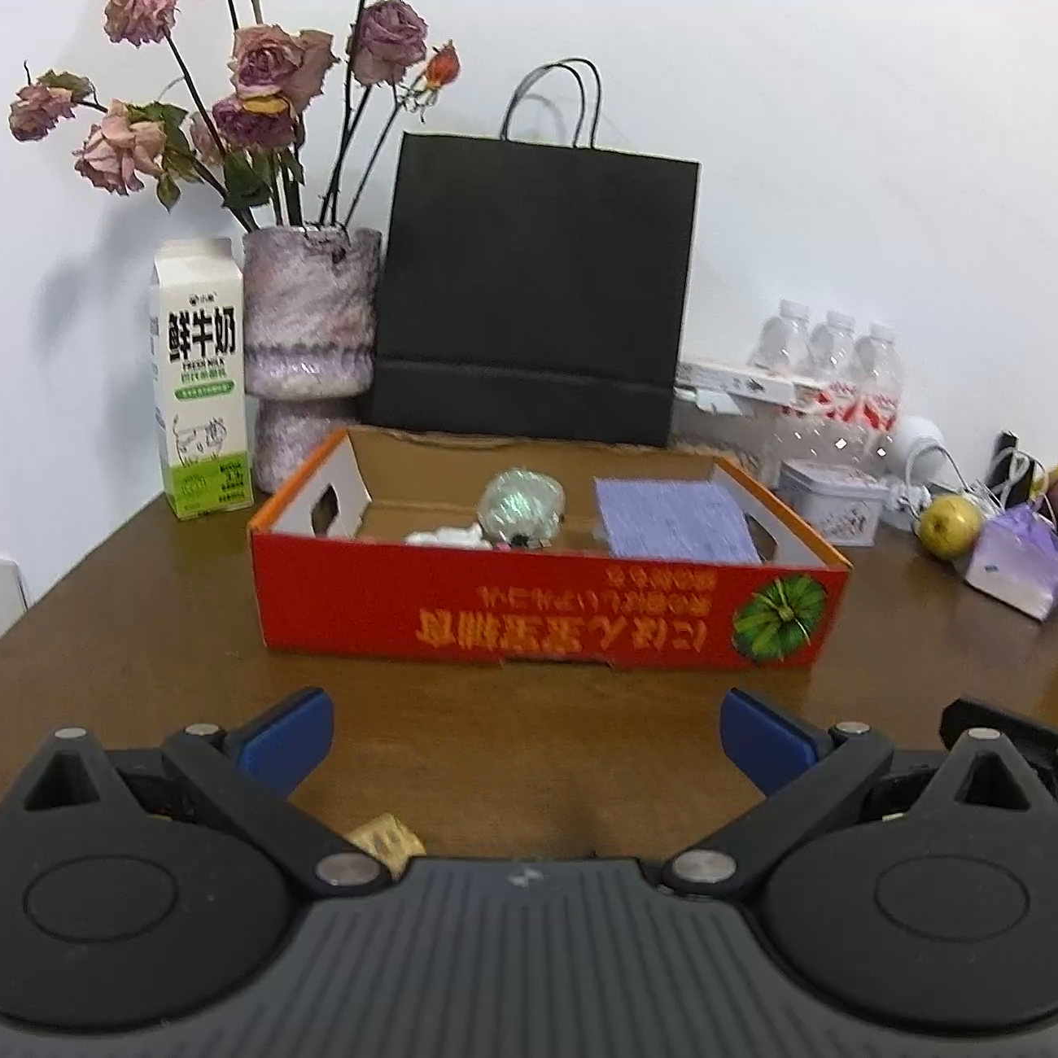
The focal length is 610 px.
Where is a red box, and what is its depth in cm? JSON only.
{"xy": [338, 585], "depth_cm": 29.1}
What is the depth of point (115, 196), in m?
0.474
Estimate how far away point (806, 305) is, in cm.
55.4
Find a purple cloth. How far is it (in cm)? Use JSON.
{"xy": [650, 519], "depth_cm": 39.4}
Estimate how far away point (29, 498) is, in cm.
59.9
